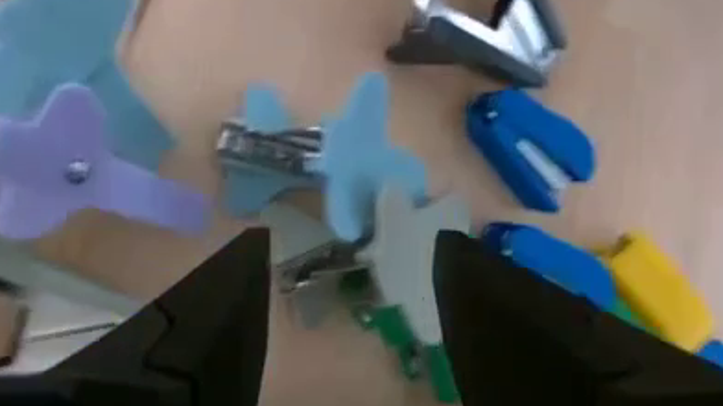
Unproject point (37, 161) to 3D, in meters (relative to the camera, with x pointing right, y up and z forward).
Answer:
(-0.062, 0.008, 0.108)

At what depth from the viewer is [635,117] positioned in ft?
0.693

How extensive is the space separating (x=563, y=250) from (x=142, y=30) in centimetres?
13.4

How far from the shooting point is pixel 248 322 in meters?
0.081

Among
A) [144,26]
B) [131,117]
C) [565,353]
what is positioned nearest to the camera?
[565,353]

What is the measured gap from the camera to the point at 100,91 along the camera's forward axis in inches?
4.56

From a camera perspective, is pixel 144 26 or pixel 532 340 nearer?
pixel 532 340

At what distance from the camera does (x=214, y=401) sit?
6.6cm

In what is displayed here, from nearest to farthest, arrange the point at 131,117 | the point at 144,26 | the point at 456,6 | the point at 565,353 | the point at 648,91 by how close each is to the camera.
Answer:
the point at 565,353, the point at 131,117, the point at 144,26, the point at 456,6, the point at 648,91

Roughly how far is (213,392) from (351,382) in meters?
0.113

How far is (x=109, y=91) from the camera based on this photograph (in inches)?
4.63

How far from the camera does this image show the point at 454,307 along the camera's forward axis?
0.099 m

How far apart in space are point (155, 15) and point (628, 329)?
131 millimetres

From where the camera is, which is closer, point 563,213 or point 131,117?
point 131,117

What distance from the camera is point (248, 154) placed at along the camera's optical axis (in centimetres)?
15.2

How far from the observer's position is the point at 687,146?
0.220m

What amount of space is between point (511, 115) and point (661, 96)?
0.244 ft

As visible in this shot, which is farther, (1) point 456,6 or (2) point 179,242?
(1) point 456,6

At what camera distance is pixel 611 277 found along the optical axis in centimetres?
19.1

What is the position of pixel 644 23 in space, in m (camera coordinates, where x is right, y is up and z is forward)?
(0.098, 0.063, 0.212)

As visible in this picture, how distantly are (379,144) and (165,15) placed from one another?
69 millimetres

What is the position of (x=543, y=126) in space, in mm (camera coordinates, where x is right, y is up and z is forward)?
(52, 22, 178)

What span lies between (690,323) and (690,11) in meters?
0.110
